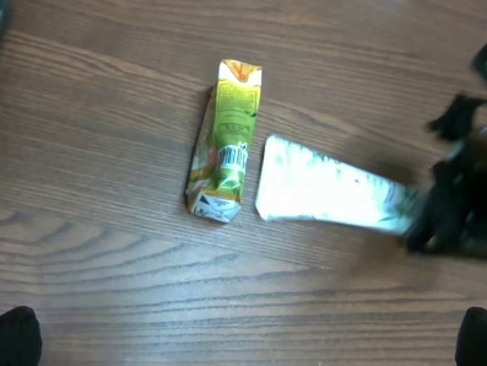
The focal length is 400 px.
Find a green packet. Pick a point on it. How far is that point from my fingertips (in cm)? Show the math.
Where the fingertips would meet: pixel (238, 329), depth ≈ 9.5 cm
Green packet: pixel (214, 188), depth ≈ 30.6 cm
Forward = object depth - fingertip depth = 30.6 - 9.5 = 21.1 cm
Right of the fingertips ≈ -2.1 cm
Down from the fingertips ≈ -3.4 cm
Total distance = sqrt(forward^2 + right^2 + down^2) = sqrt(21.1^2 + (-2.1)^2 + (-3.4)^2) = 21.5 cm
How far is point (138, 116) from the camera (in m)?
0.37
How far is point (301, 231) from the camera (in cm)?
37.6
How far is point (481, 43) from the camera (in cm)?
52.8
